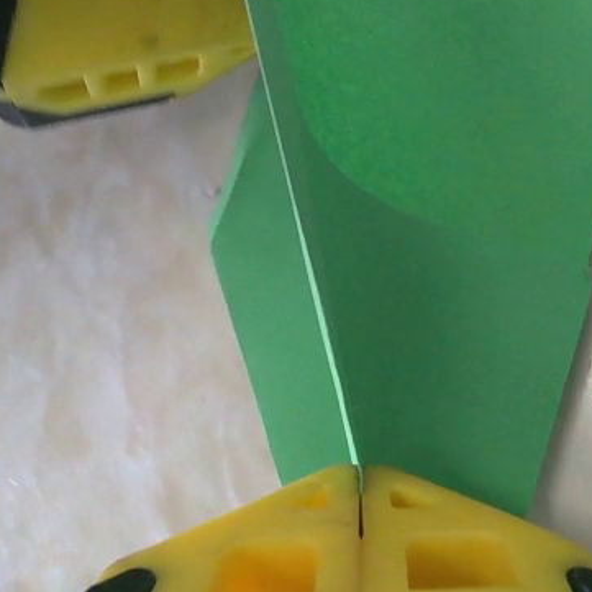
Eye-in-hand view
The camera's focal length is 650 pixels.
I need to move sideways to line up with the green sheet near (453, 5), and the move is 0.8 inches to the right.
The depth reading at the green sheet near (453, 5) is 5.1 inches.
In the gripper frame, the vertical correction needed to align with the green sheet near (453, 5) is 2.4 inches up.
